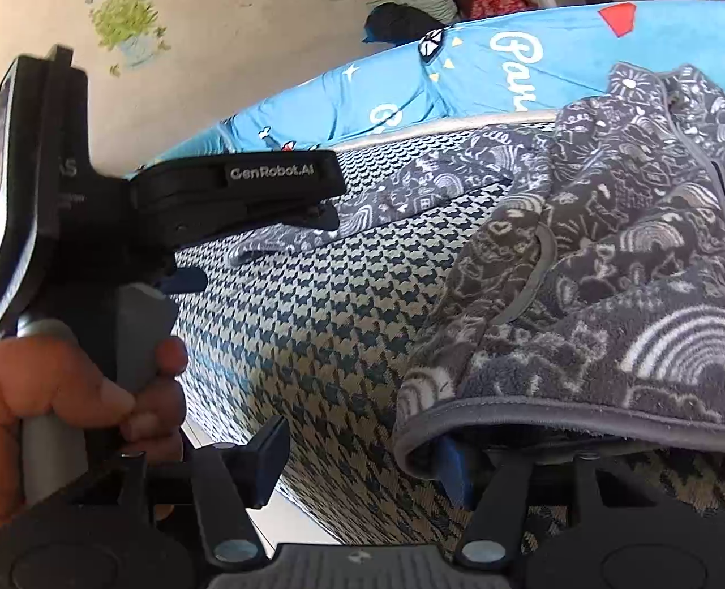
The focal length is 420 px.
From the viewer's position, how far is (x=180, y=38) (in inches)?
64.30

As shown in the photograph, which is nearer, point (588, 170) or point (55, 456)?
point (55, 456)

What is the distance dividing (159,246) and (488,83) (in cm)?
60.9

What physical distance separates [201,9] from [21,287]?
223.2 centimetres

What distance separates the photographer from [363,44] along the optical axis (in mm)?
2235

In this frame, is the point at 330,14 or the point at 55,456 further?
the point at 330,14

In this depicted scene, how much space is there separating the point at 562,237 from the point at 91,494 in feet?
0.79

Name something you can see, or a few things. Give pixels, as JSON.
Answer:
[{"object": "jacket", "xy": [656, 286]}]

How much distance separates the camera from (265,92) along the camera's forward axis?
196.2cm

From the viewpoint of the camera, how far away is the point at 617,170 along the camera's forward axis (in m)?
0.27

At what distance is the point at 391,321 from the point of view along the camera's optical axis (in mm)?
275

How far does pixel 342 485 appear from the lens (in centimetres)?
24.8

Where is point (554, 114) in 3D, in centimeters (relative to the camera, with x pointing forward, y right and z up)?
(52.0, 27.2, 26.2)

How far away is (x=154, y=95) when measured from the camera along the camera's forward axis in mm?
1634

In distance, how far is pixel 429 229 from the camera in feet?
1.26

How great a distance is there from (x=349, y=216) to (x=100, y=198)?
1.125 feet

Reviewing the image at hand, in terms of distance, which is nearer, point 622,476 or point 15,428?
point 622,476

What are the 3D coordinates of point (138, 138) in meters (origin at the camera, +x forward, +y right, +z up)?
(1.643, -1.010, 0.730)
